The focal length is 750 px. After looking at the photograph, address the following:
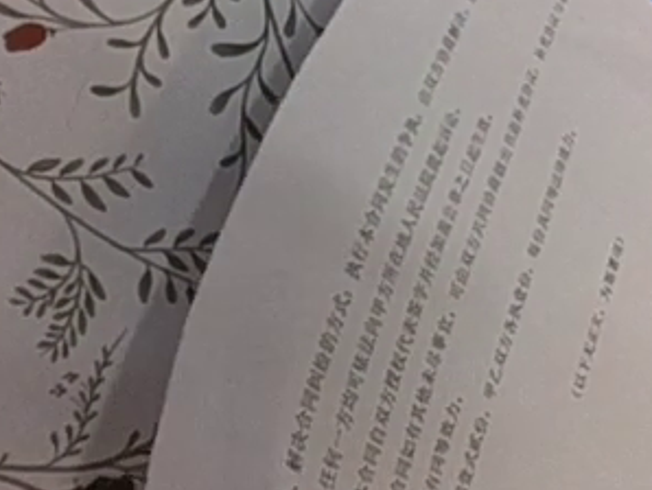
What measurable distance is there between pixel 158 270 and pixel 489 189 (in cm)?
8.3

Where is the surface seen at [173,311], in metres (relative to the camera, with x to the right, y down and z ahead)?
(-0.034, 0.015, 0.164)

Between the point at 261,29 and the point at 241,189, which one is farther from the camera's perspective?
the point at 261,29

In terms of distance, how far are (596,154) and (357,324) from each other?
0.088 m

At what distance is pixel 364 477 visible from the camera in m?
0.157

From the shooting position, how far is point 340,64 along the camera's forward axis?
17.4 centimetres

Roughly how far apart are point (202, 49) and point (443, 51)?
6.2 centimetres

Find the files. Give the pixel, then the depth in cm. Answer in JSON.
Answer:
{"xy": [574, 333], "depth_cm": 18.5}

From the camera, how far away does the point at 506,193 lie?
0.185 metres

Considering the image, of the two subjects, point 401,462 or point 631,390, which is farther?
point 631,390

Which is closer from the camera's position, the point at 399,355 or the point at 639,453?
the point at 399,355

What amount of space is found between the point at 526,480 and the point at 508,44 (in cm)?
11.5

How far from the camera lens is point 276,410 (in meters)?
0.153

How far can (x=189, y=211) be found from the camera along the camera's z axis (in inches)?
6.73

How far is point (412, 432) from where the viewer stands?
0.537ft

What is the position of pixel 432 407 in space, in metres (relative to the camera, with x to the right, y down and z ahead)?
(0.023, 0.037, 0.167)

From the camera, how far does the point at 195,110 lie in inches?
6.98

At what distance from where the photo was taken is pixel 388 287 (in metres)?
0.168
